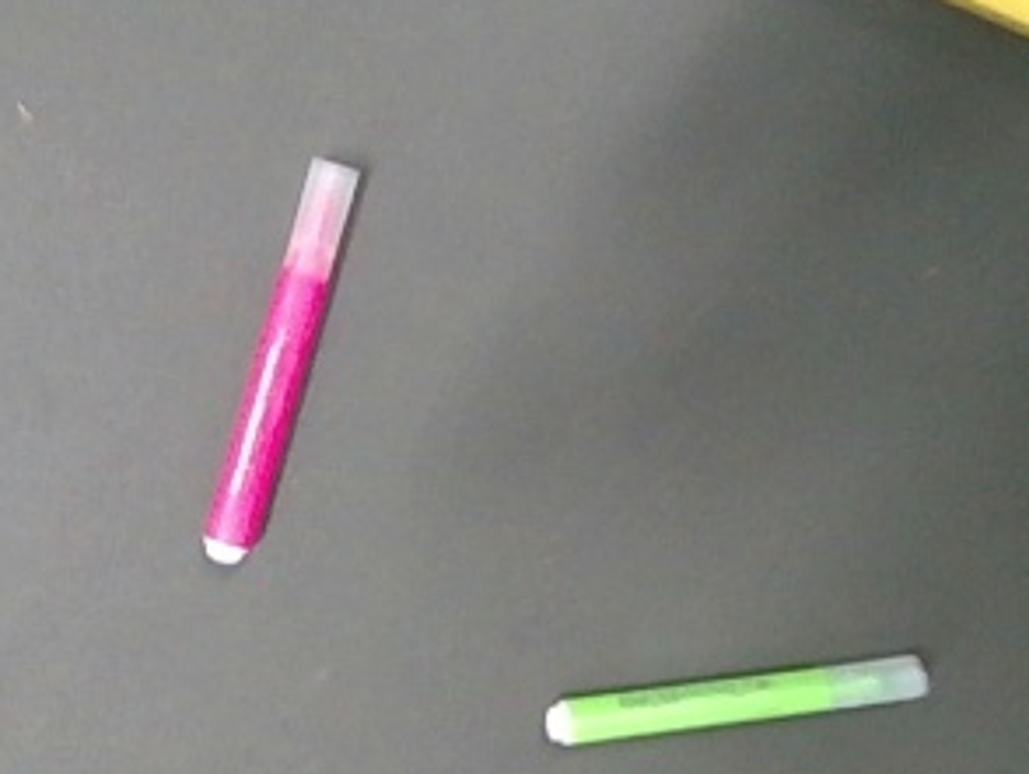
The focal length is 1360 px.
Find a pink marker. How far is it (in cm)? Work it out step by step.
Position in the image: (302, 288)
Opposite edges: (224, 561), (337, 167)
Apparent size = √((337 - 224)² + (561 - 167)²) = 410 px
Actual size ≈ 13.3 cm
Distance from the camera = focal length × actual size / apparent size = 1360 × 13.3 / 410 = 44.1 cm
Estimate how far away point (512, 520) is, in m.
0.464
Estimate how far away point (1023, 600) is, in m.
0.481
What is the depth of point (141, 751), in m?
0.473
